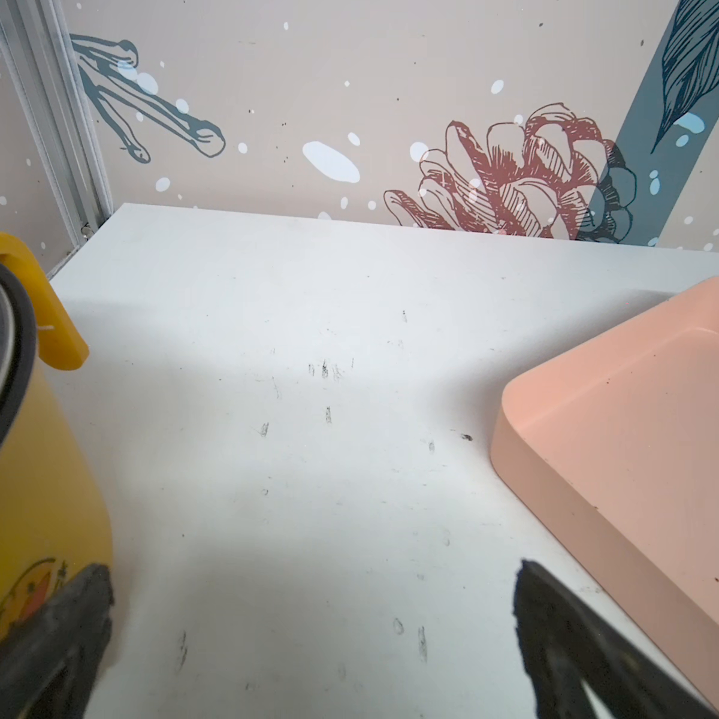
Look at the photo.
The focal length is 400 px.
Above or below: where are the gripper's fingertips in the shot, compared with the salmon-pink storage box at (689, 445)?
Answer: In the shot, the gripper's fingertips are below the salmon-pink storage box at (689, 445).
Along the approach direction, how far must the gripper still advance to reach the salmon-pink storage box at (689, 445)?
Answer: About 130 mm along the axis.
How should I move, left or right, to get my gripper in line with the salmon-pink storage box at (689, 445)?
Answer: Right, I think.
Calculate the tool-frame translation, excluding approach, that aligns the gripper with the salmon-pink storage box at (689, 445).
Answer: You'd move 228 mm right and 68 mm down.
